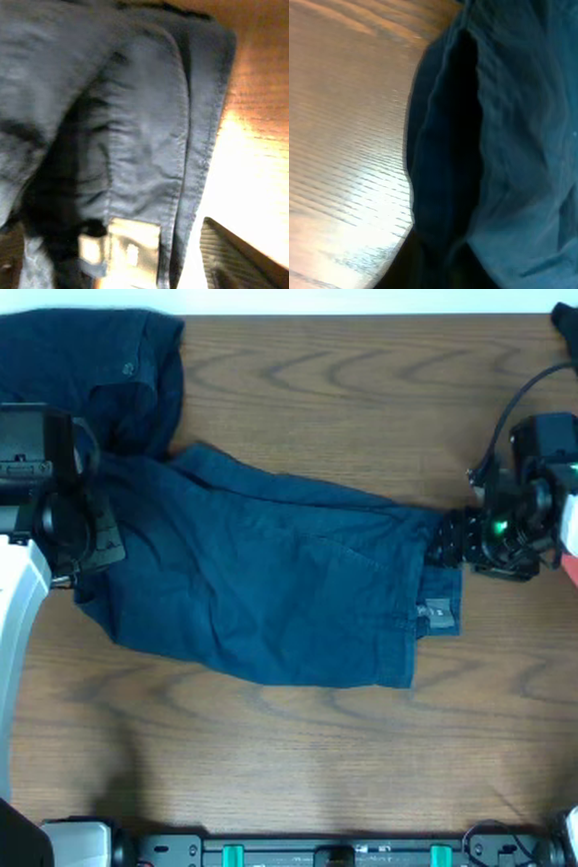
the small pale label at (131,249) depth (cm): 16.2
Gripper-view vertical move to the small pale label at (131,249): down
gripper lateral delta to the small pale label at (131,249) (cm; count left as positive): -1.4
